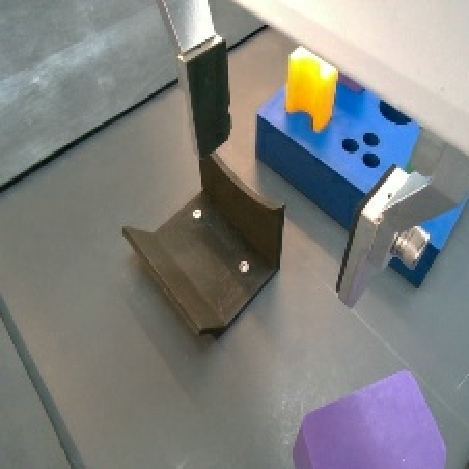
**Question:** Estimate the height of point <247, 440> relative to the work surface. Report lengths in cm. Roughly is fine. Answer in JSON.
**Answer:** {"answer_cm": 0}

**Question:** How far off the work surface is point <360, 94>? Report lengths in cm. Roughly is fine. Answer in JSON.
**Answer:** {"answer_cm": 5}

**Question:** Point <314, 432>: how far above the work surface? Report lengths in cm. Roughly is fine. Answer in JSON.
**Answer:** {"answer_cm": 15}

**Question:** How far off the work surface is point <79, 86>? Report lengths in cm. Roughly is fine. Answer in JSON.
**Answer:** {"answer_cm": 4}

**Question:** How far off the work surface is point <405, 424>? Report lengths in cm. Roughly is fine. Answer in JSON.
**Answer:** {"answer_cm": 15}

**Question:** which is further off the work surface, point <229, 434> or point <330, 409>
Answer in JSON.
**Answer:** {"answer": "point <330, 409>"}

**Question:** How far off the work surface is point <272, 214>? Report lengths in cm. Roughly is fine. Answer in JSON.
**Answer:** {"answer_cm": 6}

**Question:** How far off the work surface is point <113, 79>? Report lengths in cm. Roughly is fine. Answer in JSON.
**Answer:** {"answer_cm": 3}

